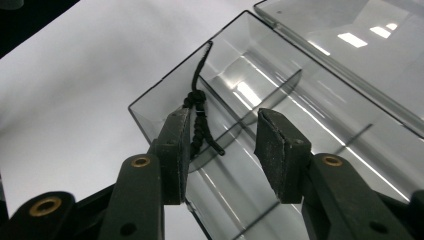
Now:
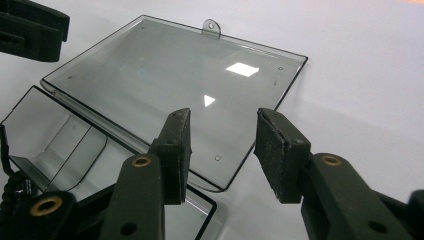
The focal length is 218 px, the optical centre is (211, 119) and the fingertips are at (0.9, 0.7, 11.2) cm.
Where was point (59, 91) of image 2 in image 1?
[276, 22]
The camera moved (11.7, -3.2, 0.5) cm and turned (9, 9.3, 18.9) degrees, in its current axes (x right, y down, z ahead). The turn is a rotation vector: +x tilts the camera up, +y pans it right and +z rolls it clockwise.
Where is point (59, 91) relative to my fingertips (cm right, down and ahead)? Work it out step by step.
In image 1: (276, 22)
Lens distortion: small
Without the rotation = (276, 22) rotated by (-9, -9.3, -18.9) degrees = (210, 53)
Parallax in x = 210 - 59 = 151 px
Pixels from centre = 210 - 211 = -1 px
Depth = (focal length * move right - pixels from centre * move ahead) / parallax = (218 * 11.7 - (-1) * 0.5) / 151 = (2550.6 - (-0.5)) / 151 = 2551.1 / 151 = 16.9 cm
Right of the camera = (x - centre x) * depth / focal length = (59 - 211) * 16.9 / 218 = -11.8 cm
Down from the camera = (y - centre y) * depth / focal length = (91 - 119) * 16.9 / 218 = -2.2 cm
Offset = (right, down, depth) - fingertips = (-11.8, -2.2, 16.9) - (0.9, 0.7, 11.2) = (-12.7, -2.9, 5.7) cm
Would closing now pinch that exact spot? no
